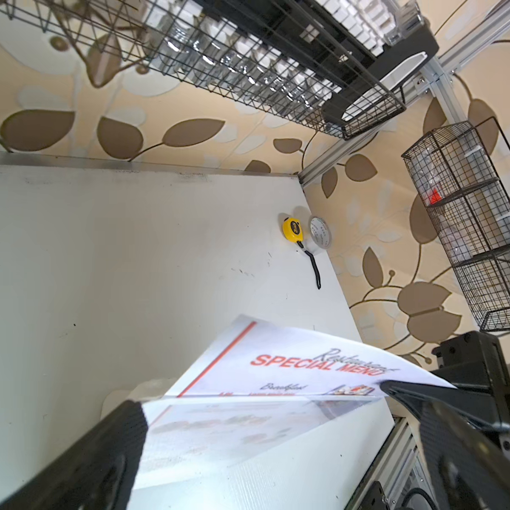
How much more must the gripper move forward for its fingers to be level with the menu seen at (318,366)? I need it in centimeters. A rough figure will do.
6

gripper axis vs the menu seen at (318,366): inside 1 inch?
no

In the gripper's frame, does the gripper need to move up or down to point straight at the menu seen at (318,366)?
down

